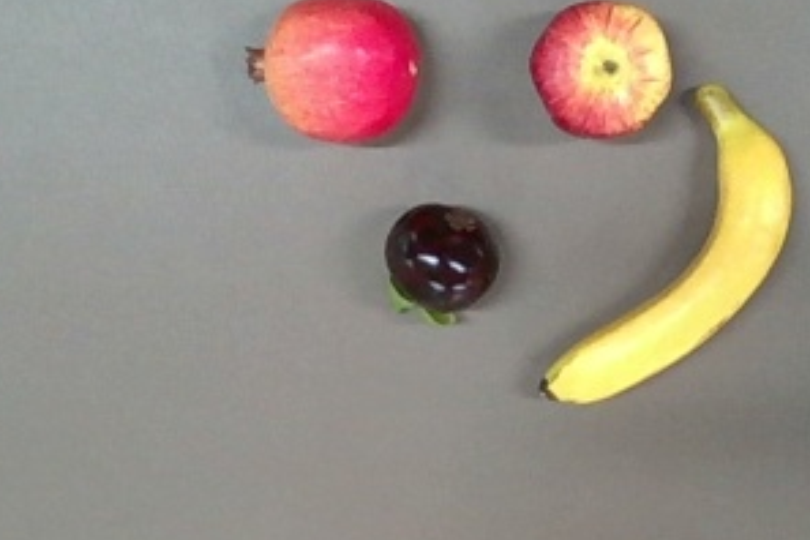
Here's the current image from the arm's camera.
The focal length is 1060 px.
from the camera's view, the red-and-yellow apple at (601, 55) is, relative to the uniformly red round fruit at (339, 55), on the right.
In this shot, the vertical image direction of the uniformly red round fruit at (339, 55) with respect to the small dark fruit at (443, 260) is up.
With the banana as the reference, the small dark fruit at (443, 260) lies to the left in the picture.
